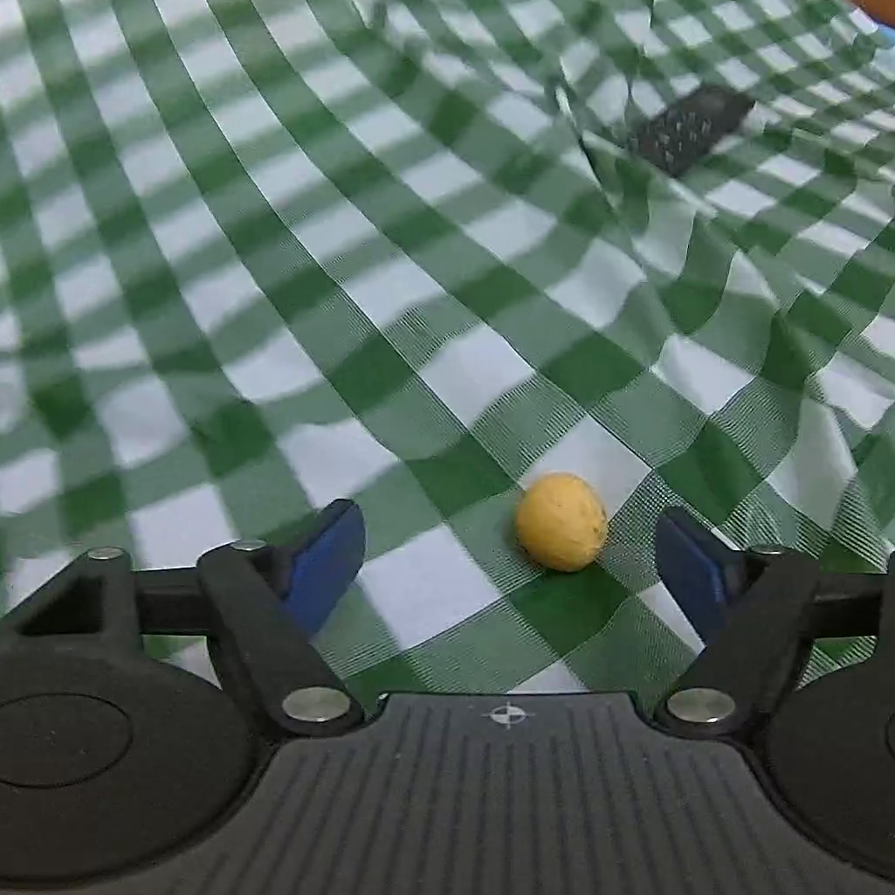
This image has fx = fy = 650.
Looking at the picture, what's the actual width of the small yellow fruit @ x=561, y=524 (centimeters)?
2.6cm

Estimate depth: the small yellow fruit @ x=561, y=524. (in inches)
6.8in

